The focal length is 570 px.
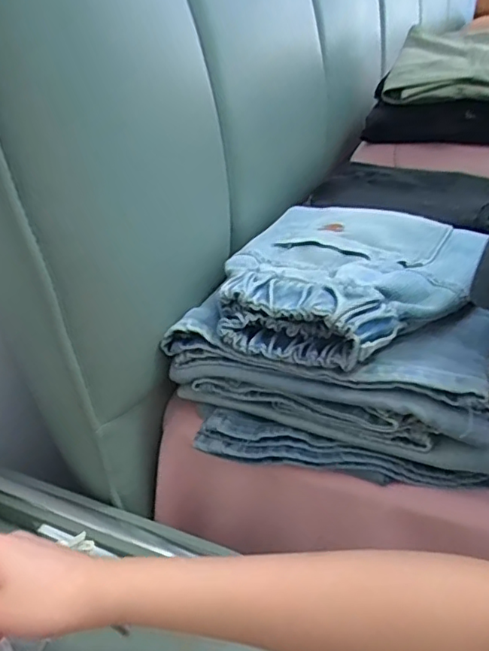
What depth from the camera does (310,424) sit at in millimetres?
419

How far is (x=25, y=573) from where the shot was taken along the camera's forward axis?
1.040 feet

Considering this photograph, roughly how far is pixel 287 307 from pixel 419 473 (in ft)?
0.50

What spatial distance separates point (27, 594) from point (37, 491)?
0.23 meters

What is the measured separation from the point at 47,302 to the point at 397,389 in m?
0.24

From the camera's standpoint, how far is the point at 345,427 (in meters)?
0.40

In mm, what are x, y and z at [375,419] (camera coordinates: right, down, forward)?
(90, 65, 383)

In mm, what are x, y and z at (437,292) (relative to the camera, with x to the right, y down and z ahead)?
(140, -23, 408)

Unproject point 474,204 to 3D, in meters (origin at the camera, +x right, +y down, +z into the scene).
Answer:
(0.250, -0.130, 0.615)

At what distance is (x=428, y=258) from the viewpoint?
0.48 m

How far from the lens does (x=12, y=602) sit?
1.014ft

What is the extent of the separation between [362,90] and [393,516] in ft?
2.17

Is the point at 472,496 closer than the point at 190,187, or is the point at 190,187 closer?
the point at 472,496

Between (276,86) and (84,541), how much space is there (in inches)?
23.14

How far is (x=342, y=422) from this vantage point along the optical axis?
1.315 feet

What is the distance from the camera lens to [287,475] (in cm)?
44.7

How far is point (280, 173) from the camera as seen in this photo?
2.706ft

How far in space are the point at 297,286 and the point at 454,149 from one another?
416 mm

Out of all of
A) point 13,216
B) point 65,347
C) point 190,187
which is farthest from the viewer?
point 190,187

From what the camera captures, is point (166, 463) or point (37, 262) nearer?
point (37, 262)

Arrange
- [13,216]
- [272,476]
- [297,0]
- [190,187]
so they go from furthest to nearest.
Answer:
[297,0] > [190,187] > [272,476] > [13,216]

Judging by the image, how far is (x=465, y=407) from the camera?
1.145ft

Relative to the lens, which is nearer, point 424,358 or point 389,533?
point 424,358
